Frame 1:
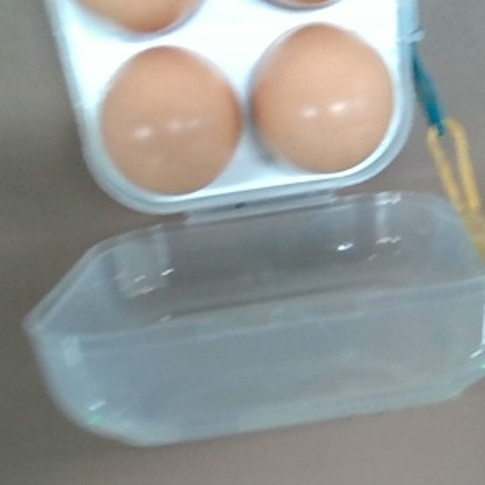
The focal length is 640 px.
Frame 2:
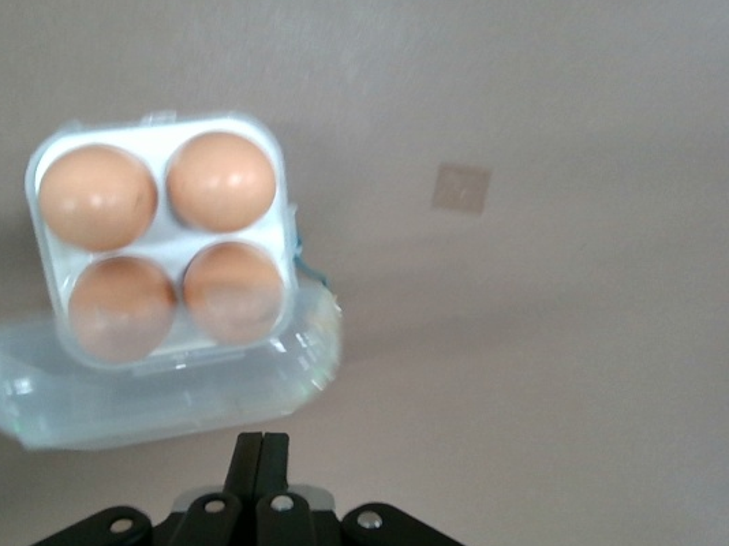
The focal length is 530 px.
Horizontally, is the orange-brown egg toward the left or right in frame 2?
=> left
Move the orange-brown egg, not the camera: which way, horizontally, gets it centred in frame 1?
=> left
